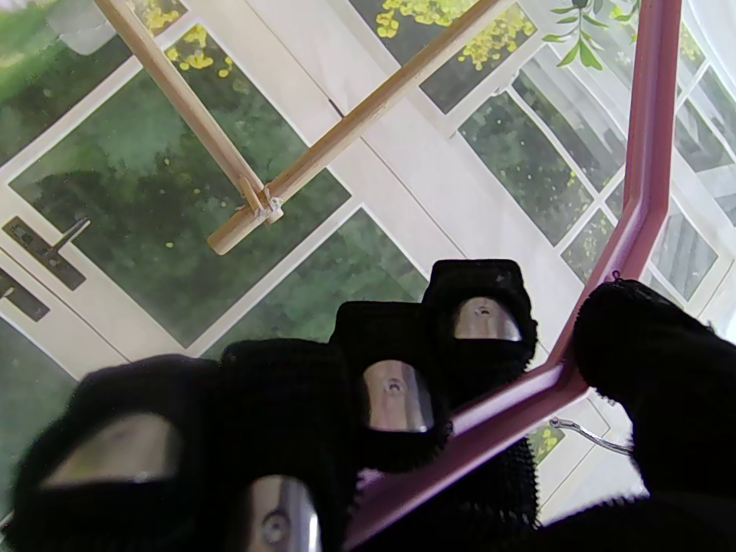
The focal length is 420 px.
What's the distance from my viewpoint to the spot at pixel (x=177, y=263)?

15.0 in

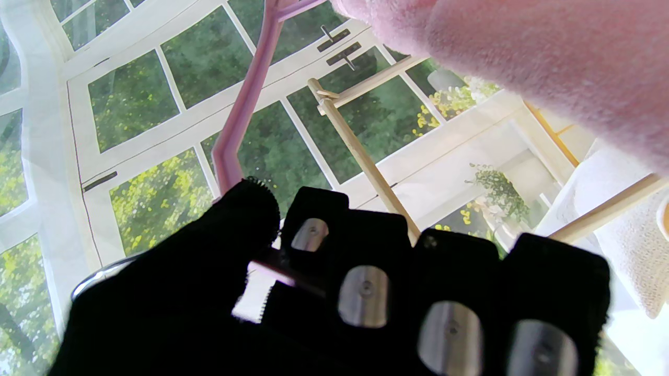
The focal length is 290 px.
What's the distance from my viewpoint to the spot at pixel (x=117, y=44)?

25.1 in

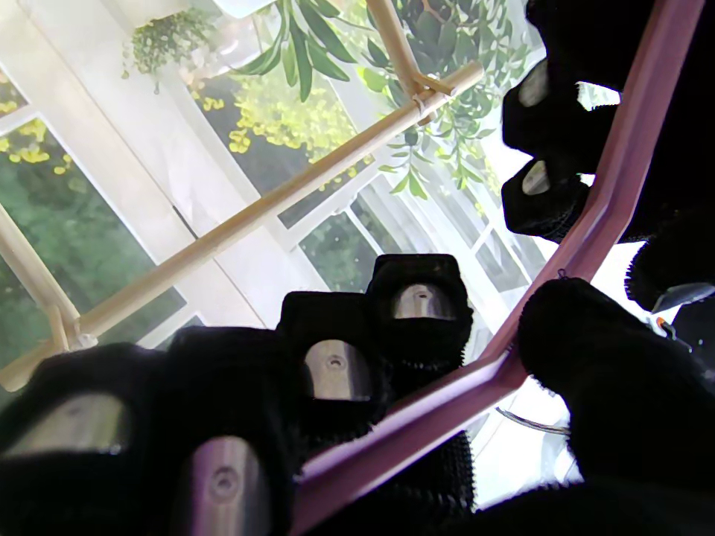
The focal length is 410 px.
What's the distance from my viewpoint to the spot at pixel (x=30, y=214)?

12.2 in

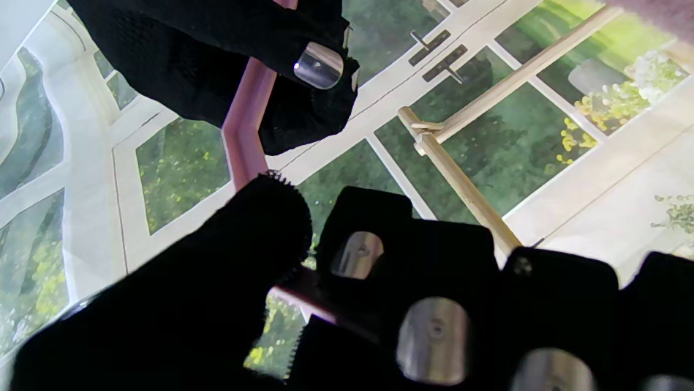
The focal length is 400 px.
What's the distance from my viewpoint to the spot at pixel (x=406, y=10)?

23.6 in

